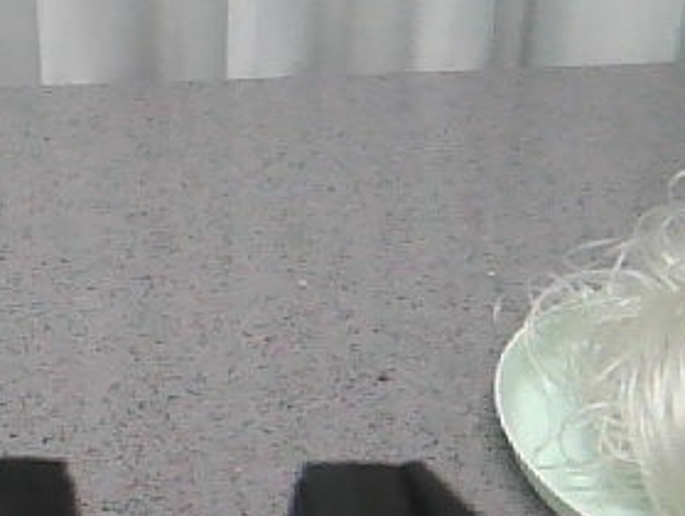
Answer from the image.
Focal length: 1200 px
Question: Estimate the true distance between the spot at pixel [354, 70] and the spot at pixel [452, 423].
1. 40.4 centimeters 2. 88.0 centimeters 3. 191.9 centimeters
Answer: 1

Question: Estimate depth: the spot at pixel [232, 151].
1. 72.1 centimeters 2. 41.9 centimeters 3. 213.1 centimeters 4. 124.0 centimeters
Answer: 1

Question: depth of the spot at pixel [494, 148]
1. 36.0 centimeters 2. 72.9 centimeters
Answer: 2

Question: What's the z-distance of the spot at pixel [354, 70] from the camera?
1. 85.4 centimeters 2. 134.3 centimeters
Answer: 1

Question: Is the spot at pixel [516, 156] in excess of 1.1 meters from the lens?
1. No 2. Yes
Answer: 1

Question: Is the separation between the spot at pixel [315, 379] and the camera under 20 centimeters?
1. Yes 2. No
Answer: 2

